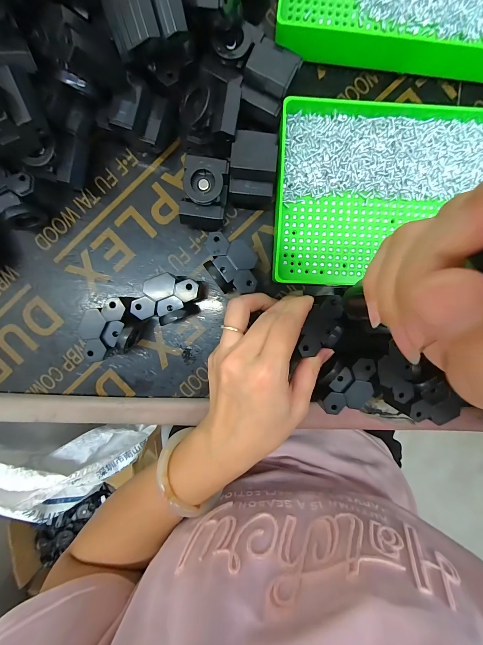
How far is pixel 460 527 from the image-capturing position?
972 millimetres

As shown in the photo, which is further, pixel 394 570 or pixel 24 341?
pixel 24 341

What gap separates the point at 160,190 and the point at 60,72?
0.098 metres

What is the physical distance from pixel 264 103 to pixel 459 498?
1.386 meters

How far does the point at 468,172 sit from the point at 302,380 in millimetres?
237

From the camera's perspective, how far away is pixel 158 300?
8.74 inches

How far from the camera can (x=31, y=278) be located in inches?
10.22

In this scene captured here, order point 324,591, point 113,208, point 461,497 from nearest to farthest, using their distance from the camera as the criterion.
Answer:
point 324,591
point 113,208
point 461,497

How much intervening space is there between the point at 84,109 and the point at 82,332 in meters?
0.192

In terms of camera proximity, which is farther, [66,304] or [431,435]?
[431,435]

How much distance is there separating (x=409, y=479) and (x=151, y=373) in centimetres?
121.9

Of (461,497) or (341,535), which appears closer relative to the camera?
(341,535)

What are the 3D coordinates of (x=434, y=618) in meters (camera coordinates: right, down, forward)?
(0.108, 0.165, 0.149)

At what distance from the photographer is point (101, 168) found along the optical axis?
0.250 m

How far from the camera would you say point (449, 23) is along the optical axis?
9.20 inches

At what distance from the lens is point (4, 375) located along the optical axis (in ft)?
0.881

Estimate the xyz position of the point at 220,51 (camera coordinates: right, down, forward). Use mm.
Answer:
(-17, -214, 212)

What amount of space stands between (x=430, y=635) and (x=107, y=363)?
29.4 cm

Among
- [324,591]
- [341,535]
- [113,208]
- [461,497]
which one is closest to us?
[324,591]

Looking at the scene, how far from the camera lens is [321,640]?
152 mm

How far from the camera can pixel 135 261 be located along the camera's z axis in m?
0.259

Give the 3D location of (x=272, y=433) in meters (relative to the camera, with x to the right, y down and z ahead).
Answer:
(0.023, 0.082, 0.198)

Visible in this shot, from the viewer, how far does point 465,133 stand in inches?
9.00
